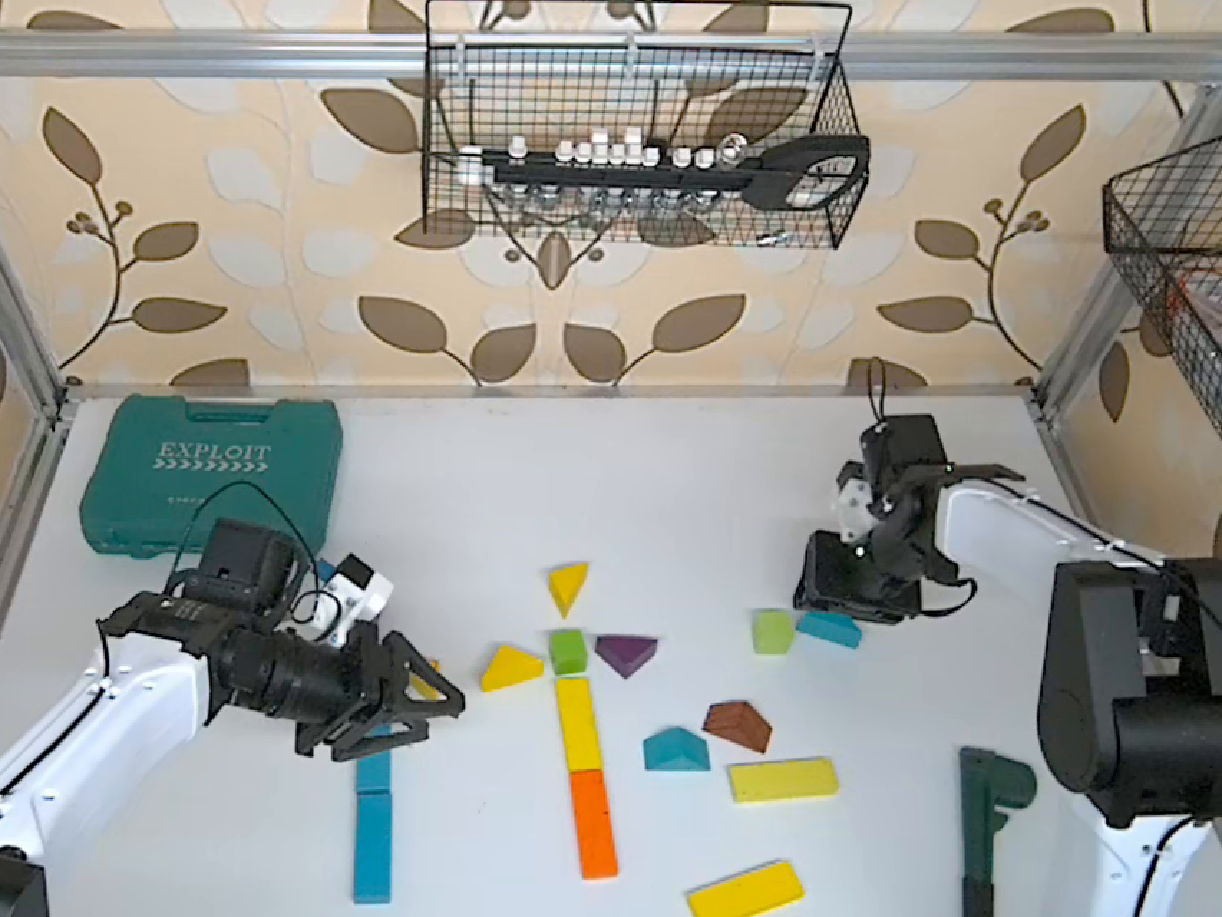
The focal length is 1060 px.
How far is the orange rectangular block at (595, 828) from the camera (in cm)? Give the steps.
Actual size ≈ 9.5 cm
Endpoints: (586, 771), (604, 884)
Size in pixels = sqrt((604 - 586)^2 + (884 - 771)^2) = 114 px
Depth = focal length * actual size / size in pixels = 1060 * 9.5 / 114 = 88.3 cm
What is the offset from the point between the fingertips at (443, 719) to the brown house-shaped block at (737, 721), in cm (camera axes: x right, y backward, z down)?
25.9, -14.1, 3.1
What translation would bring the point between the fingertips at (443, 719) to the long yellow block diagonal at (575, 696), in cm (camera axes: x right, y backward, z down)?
11.7, -18.0, 1.6
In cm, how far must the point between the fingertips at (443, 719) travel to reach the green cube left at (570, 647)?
22.9
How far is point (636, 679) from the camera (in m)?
1.00
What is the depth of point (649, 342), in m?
1.22
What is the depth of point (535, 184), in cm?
89.3
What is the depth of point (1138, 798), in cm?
56.4
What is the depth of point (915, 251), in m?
1.12
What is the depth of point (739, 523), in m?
1.09
